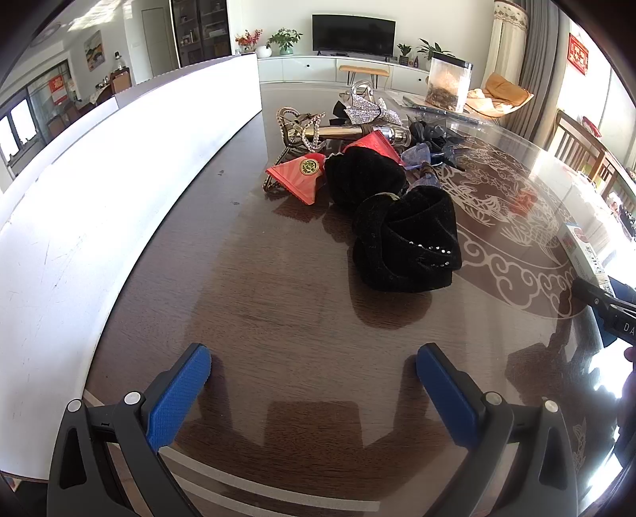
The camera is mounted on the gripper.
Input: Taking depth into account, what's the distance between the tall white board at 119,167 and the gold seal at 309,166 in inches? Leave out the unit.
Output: 5.4
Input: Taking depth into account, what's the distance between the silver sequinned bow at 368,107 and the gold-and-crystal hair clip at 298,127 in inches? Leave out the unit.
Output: 4.3
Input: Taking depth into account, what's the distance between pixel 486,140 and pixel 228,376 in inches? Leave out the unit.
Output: 19.4
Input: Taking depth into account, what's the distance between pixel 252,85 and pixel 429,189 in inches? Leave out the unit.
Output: 12.1
